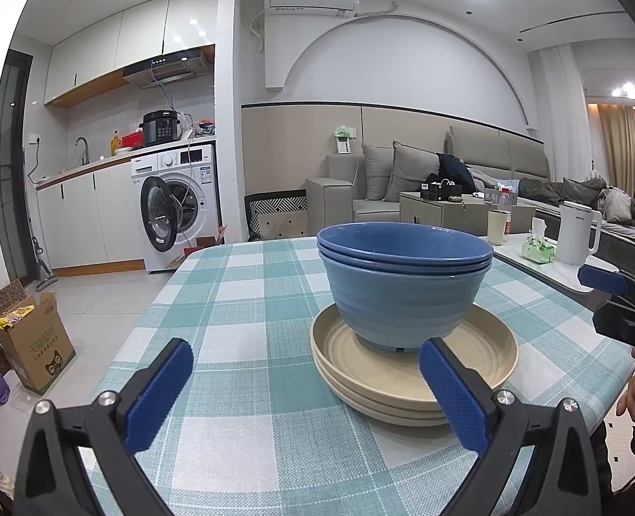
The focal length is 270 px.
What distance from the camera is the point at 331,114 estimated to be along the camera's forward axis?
2108mm

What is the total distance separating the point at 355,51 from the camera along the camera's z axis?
1958mm

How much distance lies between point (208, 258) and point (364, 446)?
53.3 centimetres

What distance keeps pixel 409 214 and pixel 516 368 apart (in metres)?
1.222

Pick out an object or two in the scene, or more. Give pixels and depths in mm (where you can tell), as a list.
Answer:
- table (238, 302): 385 mm
- cup (498, 226): 885 mm
- cardboard box (32, 343)
- white kettle (578, 231)

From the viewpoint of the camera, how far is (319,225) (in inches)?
69.12

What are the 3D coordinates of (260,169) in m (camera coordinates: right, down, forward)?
(-0.476, -0.747, 2.170)

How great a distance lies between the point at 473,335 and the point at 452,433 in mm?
127

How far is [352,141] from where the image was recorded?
7.210 feet

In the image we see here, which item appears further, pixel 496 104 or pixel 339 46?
pixel 496 104

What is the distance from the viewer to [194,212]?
164.2cm

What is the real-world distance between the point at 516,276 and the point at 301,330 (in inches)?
16.87

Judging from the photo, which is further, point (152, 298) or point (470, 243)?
point (152, 298)

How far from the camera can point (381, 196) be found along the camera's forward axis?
2051 millimetres

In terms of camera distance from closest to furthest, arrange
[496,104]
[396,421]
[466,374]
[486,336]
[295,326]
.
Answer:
[466,374], [396,421], [486,336], [295,326], [496,104]

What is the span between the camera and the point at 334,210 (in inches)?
62.44

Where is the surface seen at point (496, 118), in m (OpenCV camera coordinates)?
(2.097, -1.618, 2.337)

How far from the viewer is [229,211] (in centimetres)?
172.7
